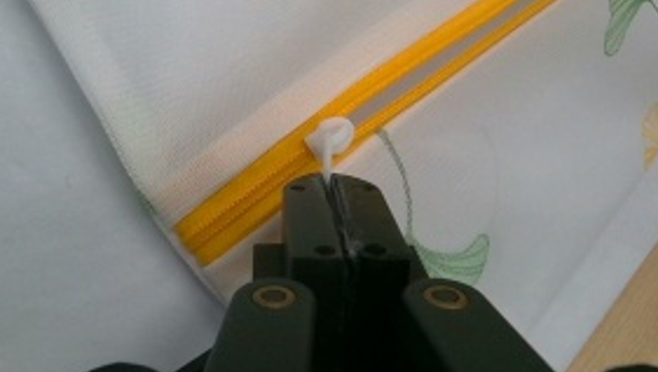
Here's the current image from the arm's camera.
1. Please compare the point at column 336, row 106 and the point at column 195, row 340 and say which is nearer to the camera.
point at column 195, row 340
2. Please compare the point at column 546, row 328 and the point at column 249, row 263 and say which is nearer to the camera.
point at column 249, row 263
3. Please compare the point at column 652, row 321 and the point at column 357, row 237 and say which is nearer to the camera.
point at column 357, row 237
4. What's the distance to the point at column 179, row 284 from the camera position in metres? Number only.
0.113
